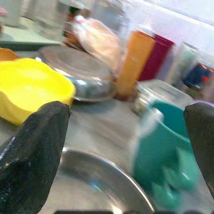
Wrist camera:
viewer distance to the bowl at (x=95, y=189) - 0.19 metres.
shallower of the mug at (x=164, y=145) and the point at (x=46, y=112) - The point at (x=46, y=112).
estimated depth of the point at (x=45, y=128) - 0.07 metres.
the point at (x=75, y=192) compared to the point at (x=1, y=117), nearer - The point at (x=75, y=192).
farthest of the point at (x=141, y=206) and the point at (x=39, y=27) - The point at (x=39, y=27).
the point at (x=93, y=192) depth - 0.19 metres.
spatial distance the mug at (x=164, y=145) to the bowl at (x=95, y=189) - 0.09 metres.
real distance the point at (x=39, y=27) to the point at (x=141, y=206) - 0.62 metres.
